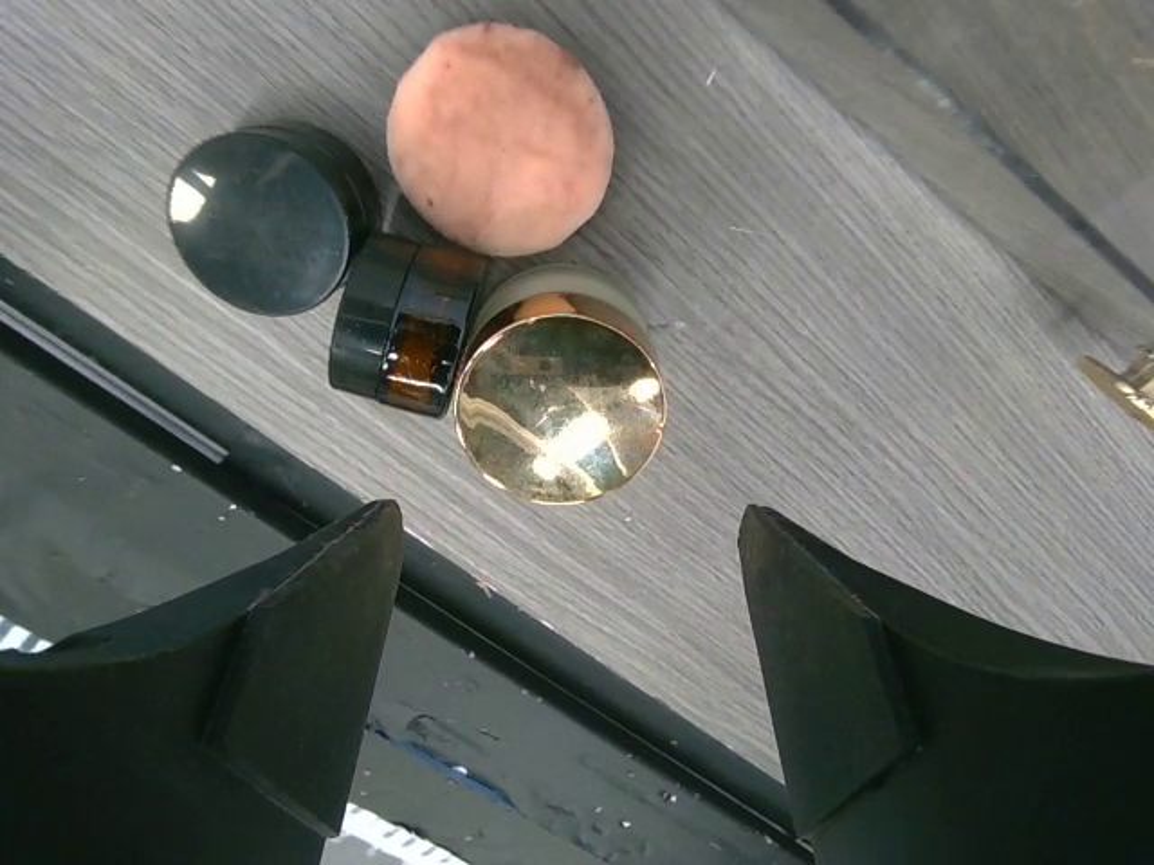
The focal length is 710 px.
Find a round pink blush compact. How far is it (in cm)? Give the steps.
Pixel: (502, 137)
Edges: (418, 58), (583, 222)
Apparent span = √((583 - 418)² + (222 - 58)²) = 233 px
Actual span ≈ 5.8 cm
Depth = focal length × actual span / apparent span = 710 × 5.8 / 233 = 17.7 cm
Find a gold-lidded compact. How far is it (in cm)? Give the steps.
Pixel: (561, 406)
Edges: (560, 265), (560, 503)
Apparent span = 503 - 265 = 238 px
Actual span ≈ 6.6 cm
Depth = focal length × actual span / apparent span = 710 × 6.6 / 238 = 19.7 cm
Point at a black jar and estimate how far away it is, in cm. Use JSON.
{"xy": [262, 220], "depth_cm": 17.3}
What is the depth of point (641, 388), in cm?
18.0
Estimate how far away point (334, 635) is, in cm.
11.0
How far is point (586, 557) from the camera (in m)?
0.26
